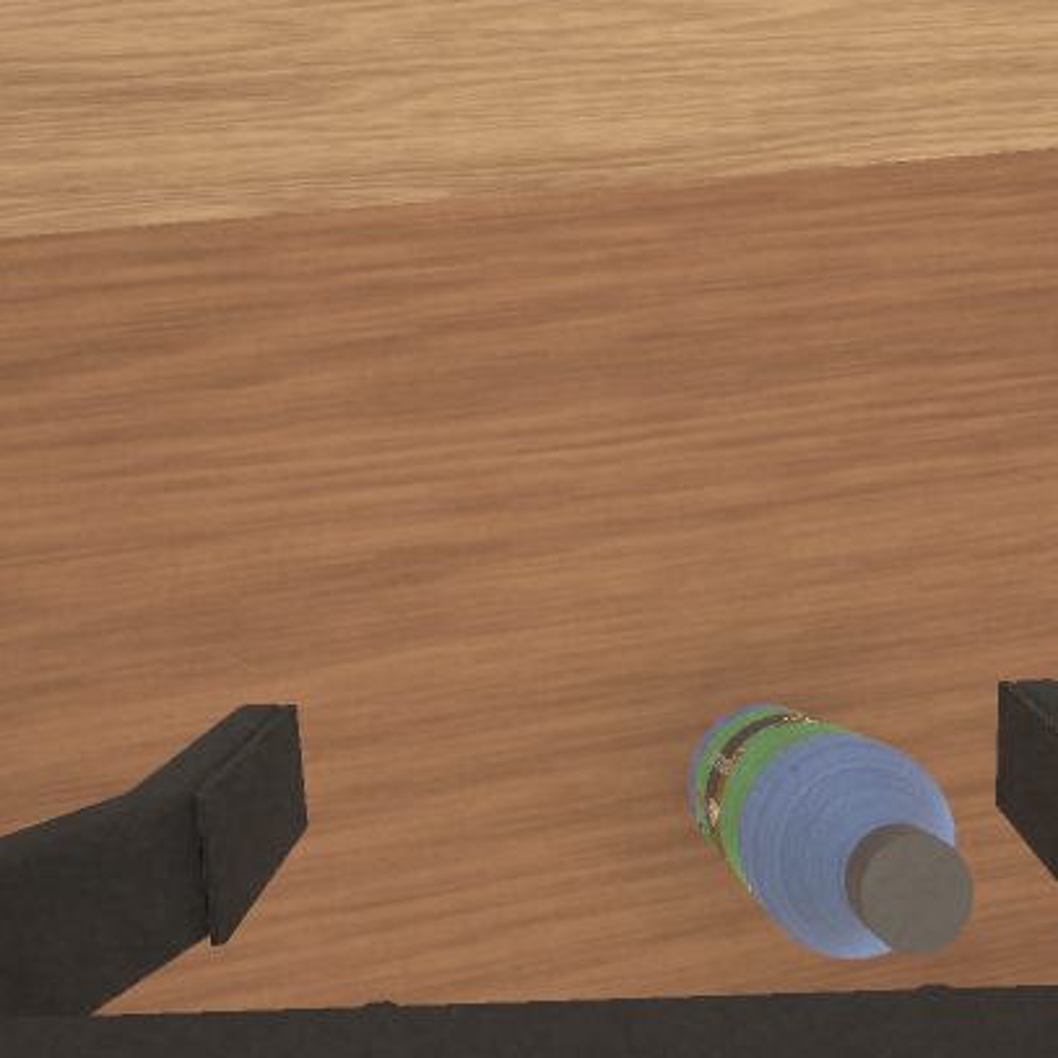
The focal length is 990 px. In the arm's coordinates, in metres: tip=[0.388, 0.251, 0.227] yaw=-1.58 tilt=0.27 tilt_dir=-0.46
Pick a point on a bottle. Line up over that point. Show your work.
Bottle: pixel (833, 833)
Where the gripper would land: (567, 659)
Gap right in the image: about 0.066 m
Gap up in the image: about -0.043 m
Image right, in the arm's axes = (cos(yaw), sin(yaw)) = (cos(-1.58), sin(-1.58)) = (-0.009, -1.000)
Image up, in the arm's axes = (-sin(yaw), cos(yaw)) = (1.000, -0.009)
Move = gap right * image right + gap up * image up = 0.066 * (-0.009, -1.000) + (-0.043) * (1.000, -0.009) = (-0.044, -0.066) m
Target = tip + move = (0.388, 0.251) + (-0.044, -0.066) = (0.344, 0.185) m
Length of the move = sqrt((-0.044)^2 + (-0.066)^2) = 0.079 m
Lined up before moving (within 0.02 m)? 0.079 >= 0.02, so no
